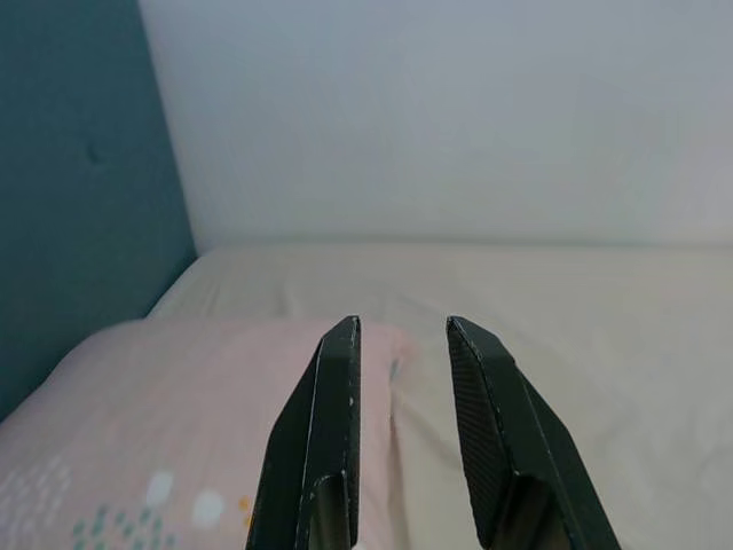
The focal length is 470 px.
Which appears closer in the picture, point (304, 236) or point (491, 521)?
point (491, 521)

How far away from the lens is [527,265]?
82.1 centimetres

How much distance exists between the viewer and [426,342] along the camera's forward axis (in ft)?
2.102

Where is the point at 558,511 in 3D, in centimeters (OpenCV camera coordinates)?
(2.6, 3.3, 6.3)

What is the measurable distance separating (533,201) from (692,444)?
0.473 m

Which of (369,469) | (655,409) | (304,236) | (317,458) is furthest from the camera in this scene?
(304,236)

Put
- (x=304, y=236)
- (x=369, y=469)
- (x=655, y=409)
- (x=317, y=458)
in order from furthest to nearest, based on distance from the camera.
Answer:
(x=304, y=236)
(x=655, y=409)
(x=369, y=469)
(x=317, y=458)

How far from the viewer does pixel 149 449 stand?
0.338m

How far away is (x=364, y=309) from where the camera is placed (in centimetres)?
70.6

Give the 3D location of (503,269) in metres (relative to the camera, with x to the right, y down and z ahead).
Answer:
(0.238, 0.001, 0.803)

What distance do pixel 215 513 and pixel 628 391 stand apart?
0.487 meters

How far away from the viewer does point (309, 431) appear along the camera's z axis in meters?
0.073

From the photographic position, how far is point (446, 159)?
0.818 meters

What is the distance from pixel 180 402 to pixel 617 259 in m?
0.773

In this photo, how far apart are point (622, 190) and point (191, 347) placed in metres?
0.767

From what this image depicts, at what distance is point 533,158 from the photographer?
81.3cm

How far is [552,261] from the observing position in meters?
0.830

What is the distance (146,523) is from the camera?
29.0 centimetres

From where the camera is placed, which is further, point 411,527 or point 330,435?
point 411,527

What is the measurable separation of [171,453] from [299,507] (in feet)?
1.046

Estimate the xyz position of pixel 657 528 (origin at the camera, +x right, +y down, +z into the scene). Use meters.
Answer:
(0.259, 0.229, 0.412)

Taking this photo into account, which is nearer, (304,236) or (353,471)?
(353,471)

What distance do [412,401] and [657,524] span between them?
0.831ft
